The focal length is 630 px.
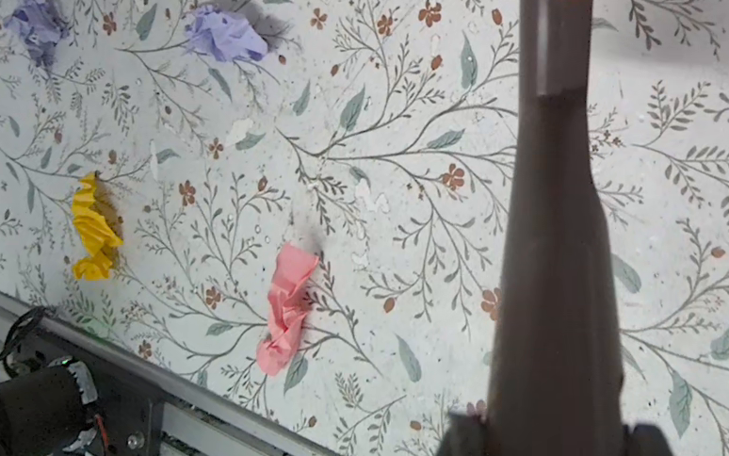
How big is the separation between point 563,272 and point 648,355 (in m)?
0.248

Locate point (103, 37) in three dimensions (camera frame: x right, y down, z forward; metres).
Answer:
(-0.212, -0.157, 0.610)

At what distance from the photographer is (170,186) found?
0.568 m

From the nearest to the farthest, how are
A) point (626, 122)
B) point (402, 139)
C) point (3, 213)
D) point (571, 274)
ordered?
1. point (571, 274)
2. point (626, 122)
3. point (402, 139)
4. point (3, 213)

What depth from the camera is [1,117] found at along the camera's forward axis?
0.729m

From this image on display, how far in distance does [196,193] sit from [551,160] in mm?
450

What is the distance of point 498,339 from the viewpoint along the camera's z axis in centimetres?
10.3

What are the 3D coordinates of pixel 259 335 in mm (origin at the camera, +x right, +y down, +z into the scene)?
(-66, 68, 516)

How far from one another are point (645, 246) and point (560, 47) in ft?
0.681

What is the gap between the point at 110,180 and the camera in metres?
0.619

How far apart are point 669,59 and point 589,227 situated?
0.221 meters

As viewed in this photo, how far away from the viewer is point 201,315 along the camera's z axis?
0.558m

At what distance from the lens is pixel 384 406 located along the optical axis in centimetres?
44.4

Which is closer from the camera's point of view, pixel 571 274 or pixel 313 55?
pixel 571 274

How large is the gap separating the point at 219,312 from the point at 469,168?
0.806ft

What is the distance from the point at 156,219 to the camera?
583mm

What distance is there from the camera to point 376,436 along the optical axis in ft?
1.483

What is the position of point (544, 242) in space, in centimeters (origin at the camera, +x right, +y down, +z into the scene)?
(3.2, 0.3, 11.1)

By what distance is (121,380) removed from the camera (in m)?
0.613

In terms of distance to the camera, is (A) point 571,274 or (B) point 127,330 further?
(B) point 127,330

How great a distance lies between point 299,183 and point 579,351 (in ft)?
1.280

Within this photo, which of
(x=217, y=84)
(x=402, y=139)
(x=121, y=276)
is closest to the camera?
(x=402, y=139)

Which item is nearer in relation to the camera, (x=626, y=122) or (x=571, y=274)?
(x=571, y=274)
